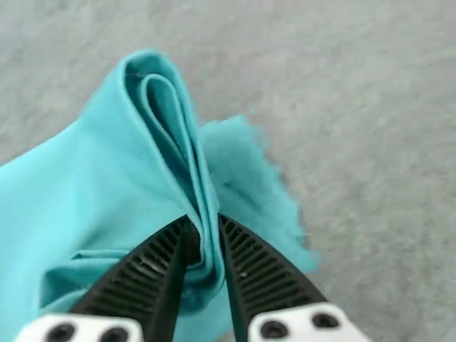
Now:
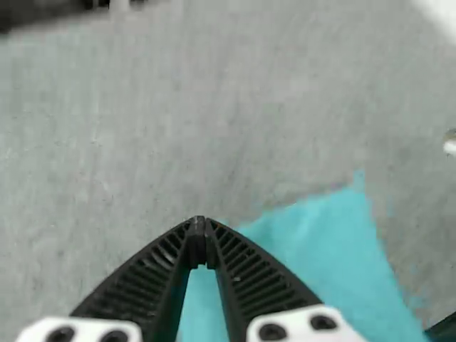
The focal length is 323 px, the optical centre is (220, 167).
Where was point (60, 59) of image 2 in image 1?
out of view
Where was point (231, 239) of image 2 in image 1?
on the gripper
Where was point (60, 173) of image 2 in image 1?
out of view
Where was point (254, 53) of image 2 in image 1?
out of view
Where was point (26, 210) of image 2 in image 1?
out of view
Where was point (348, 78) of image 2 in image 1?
out of view
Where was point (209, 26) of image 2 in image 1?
out of view
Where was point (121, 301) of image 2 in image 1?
on the gripper
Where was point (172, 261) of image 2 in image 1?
on the gripper
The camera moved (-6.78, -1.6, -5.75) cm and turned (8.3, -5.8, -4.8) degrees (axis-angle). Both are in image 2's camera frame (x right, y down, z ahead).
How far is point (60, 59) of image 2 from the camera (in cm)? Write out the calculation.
Match in image 1: out of view, so can't triangulate
Estimated depth: about 28.8 cm
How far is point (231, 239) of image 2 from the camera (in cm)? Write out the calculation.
Match in image 1: it moves with the camera, so can't triangulate
Estimated depth: about 11.3 cm
